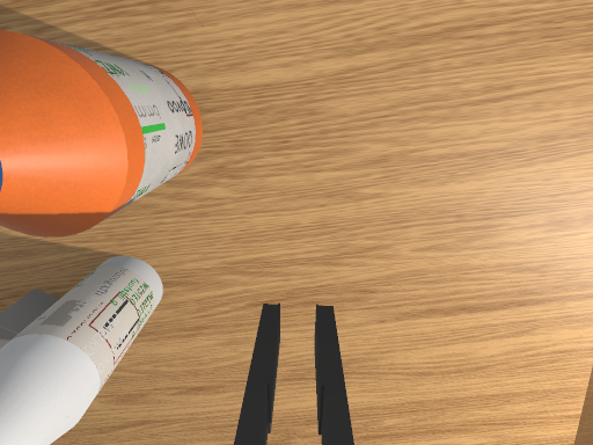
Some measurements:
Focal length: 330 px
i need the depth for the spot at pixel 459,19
about 17.6 cm
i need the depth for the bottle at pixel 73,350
about 14.9 cm
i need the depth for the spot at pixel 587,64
about 18.3 cm
